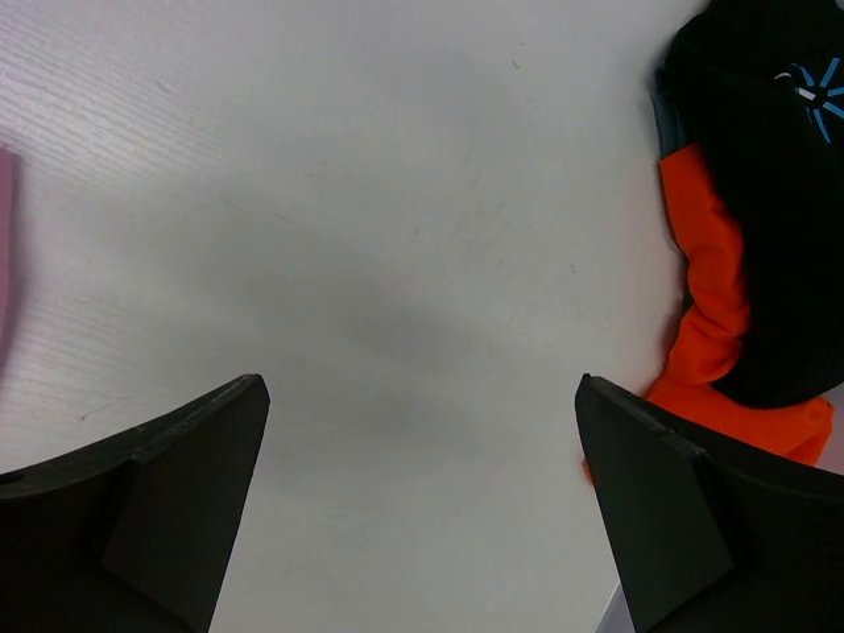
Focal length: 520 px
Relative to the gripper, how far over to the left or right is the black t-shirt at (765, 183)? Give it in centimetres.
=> right: 18.8 centimetres
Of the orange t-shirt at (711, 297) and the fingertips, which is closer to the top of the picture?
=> the orange t-shirt at (711, 297)
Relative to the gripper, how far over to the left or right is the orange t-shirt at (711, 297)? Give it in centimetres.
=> right: 18.5 centimetres
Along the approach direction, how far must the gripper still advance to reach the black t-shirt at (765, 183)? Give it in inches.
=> 6.1 inches
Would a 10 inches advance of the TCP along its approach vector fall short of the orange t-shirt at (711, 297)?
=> no
